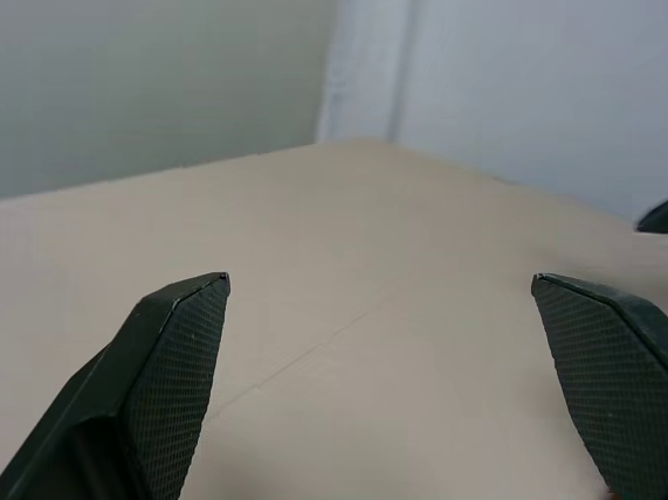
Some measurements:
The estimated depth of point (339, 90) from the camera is 113.5 centimetres.
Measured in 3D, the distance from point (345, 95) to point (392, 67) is 14.8 centimetres.
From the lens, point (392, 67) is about 103.2 centimetres away.
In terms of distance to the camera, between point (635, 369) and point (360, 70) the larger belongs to point (360, 70).
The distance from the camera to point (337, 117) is 116.8 centimetres.
